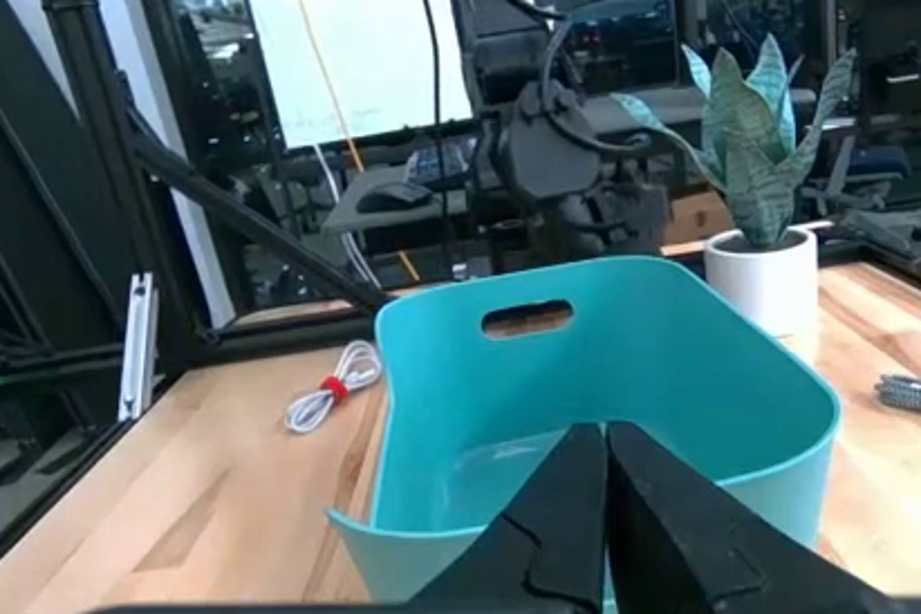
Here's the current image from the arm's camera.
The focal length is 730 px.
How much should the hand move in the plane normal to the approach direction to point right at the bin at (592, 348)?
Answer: 0.023 metres to the right, 0.123 metres down
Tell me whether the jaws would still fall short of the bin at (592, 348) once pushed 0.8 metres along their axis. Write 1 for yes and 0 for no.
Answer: 0
